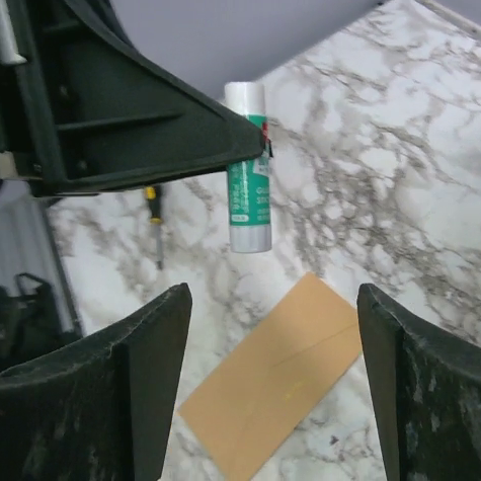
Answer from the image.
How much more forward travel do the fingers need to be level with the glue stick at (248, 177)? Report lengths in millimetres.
49 mm
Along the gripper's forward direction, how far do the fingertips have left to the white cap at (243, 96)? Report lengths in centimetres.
7.2 cm
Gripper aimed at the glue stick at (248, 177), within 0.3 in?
no
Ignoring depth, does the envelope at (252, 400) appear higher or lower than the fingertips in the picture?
lower
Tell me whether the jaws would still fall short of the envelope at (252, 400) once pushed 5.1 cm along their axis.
yes
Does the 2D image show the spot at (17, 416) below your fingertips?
yes
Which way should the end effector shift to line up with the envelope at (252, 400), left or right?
left
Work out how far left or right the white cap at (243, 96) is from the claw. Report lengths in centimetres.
left: 1.3 cm
